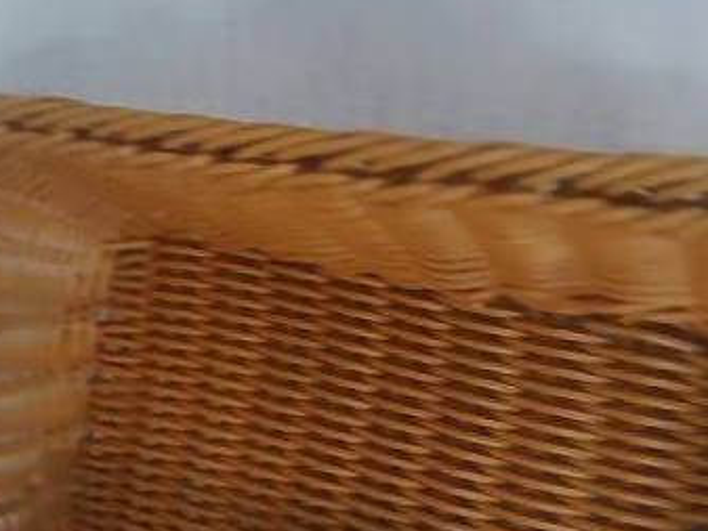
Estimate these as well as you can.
Query: Say how far the spot at (568, 59) is from the spot at (612, 36). Answer in inches.
Result: Close to 0.5 in.
Query: Would you say the spot at (618, 110) sits under 7 in away from the camera? Answer yes or no.
Result: No.
Query: Estimate the camera's range to the spot at (253, 26). Answer in inches.
Result: 12.4 in from the camera.
Query: How distant is the spot at (618, 110) from the spot at (366, 3), in inches?
Result: approx 3.0 in
Query: Can you tell if the spot at (309, 40) is more than 7 in away from the camera? Answer yes or no.
Result: Yes.
